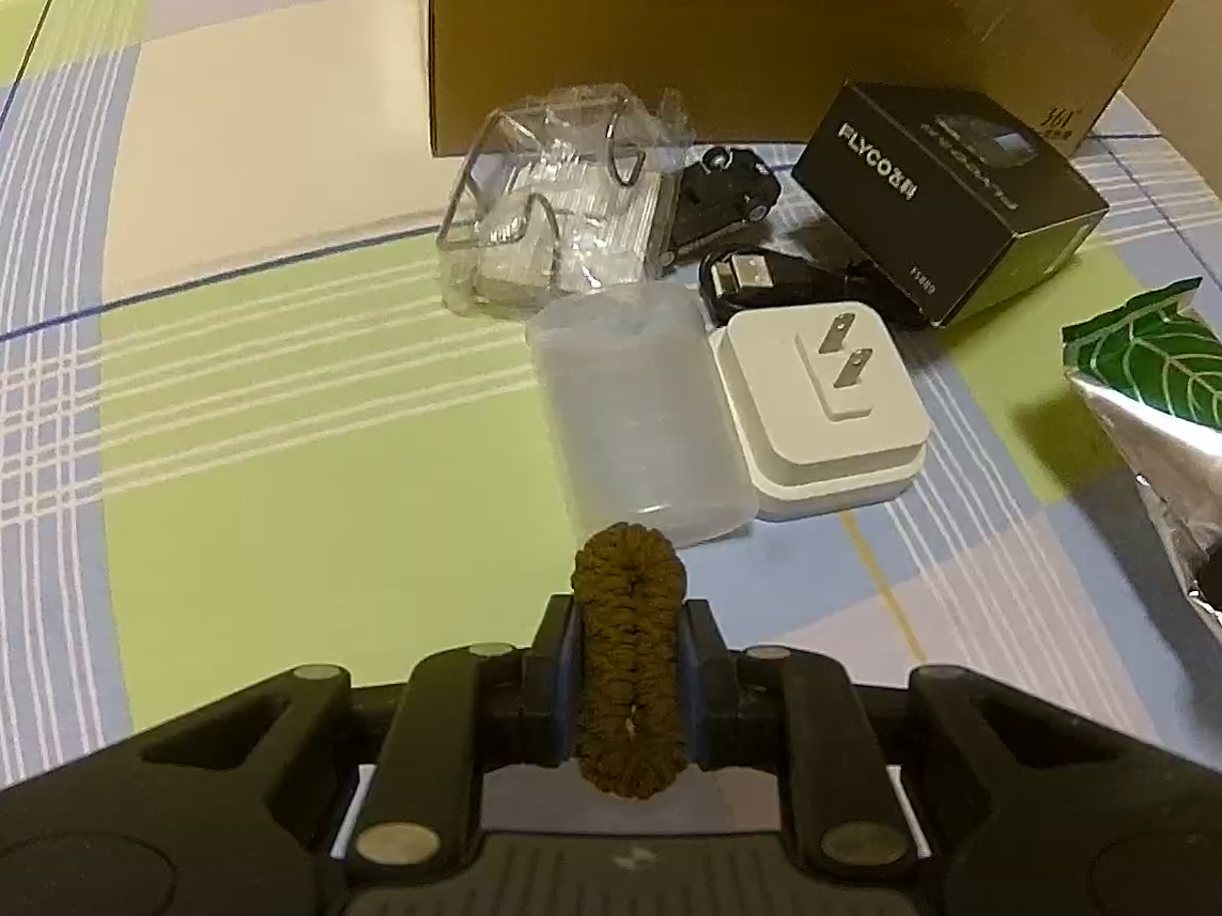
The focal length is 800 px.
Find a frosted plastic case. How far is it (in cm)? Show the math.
Pixel: (640, 418)
Endpoints: (555, 441), (725, 397)
Span in pixels = sqrt((725 - 555)^2 + (441 - 397)^2) = 176 px
True span: about 5.2 cm
Depth = focal length * true span / span in pixels = 800 * 5.2 / 176 = 23.6 cm
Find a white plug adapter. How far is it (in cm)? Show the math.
Pixel: (822, 413)
Endpoints: (798, 306), (856, 506)
Span in pixels = sqrt((856 - 798)^2 + (506 - 306)^2) = 208 px
True span: about 6.4 cm
Depth = focal length * true span / span in pixels = 800 * 6.4 / 208 = 24.6 cm
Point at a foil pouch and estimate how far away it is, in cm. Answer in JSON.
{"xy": [1212, 439], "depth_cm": 19.9}
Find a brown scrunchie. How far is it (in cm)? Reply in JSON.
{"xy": [630, 600], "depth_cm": 14.9}
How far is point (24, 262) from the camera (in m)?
0.236
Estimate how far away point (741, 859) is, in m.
0.059
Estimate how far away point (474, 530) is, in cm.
22.0
